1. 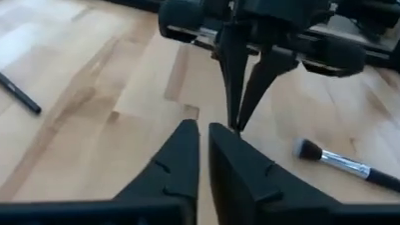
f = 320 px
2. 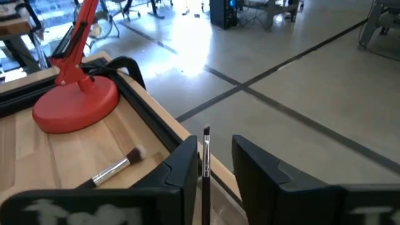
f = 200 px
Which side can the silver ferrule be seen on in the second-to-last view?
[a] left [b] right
[b] right
